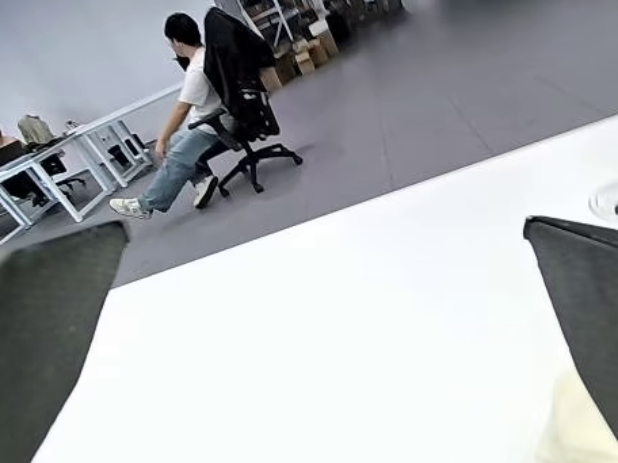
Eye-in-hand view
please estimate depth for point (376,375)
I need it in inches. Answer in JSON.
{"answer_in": 12.2}
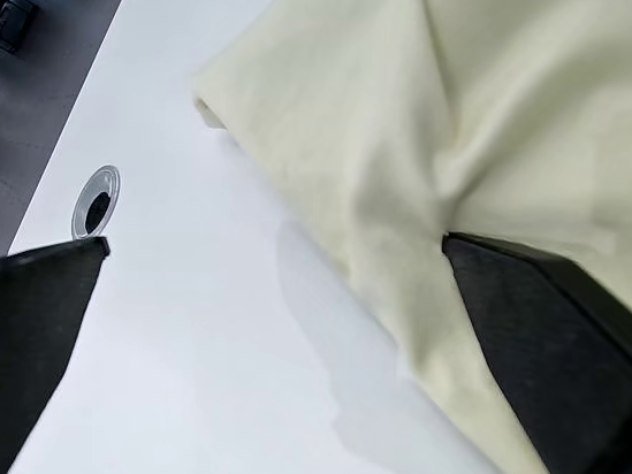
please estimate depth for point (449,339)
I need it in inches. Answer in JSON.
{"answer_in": 3.9}
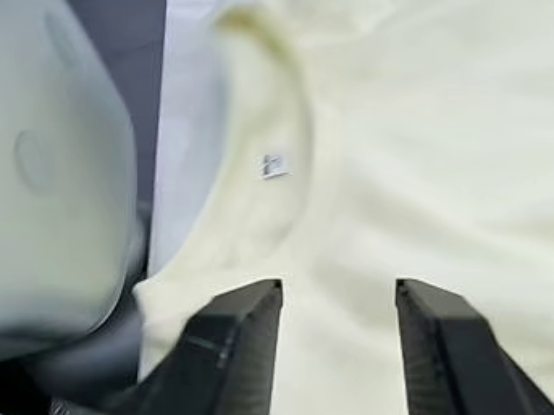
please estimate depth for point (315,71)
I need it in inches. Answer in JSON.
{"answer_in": 11.3}
